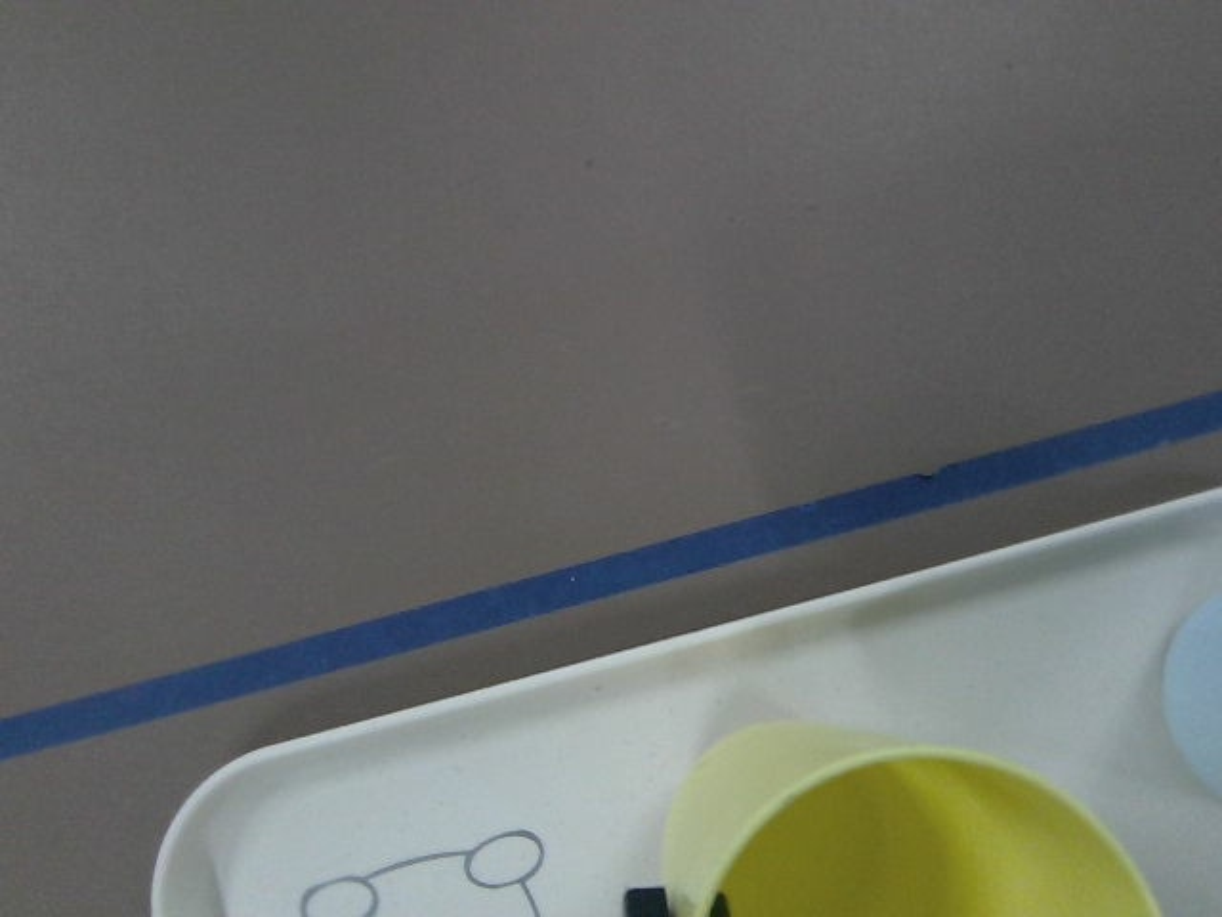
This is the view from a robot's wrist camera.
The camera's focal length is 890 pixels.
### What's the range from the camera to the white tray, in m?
around 0.216 m

